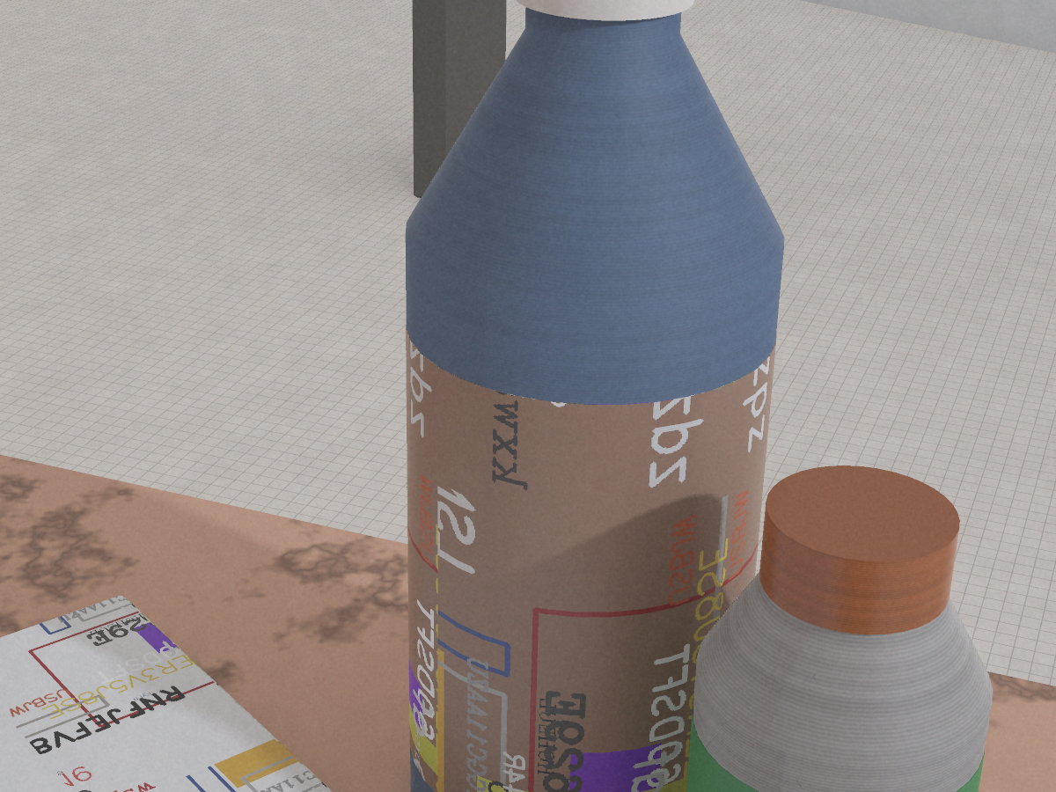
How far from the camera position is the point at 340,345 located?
2.32 metres

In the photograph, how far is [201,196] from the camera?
9.168ft

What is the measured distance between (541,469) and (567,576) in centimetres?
2.1

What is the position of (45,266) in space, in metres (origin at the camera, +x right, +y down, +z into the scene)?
(-0.670, -0.180, 2.533)

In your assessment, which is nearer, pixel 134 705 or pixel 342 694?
pixel 134 705

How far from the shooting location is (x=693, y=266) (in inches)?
11.65

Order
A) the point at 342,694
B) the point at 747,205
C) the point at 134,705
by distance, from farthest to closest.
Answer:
the point at 342,694
the point at 134,705
the point at 747,205

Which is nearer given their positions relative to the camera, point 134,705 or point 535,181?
point 535,181

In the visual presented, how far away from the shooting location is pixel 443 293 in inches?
11.98

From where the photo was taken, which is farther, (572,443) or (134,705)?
(134,705)

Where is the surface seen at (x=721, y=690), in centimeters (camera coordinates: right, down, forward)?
(3.1, 4.7, 29.0)

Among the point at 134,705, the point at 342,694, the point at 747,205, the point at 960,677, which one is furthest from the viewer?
the point at 342,694

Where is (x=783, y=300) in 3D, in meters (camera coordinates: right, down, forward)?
(0.347, -0.130, 2.480)

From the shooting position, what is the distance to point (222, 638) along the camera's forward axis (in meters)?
0.42

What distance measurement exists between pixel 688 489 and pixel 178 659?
0.440ft

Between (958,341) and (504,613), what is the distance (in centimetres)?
212.9

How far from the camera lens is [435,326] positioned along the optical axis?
1.014 ft

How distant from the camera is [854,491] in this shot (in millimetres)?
291

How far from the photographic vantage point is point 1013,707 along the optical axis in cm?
40.7

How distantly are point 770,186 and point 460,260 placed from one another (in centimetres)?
264.0

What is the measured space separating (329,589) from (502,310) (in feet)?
0.55

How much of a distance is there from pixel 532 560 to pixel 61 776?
0.357 ft

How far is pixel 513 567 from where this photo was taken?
0.32 meters
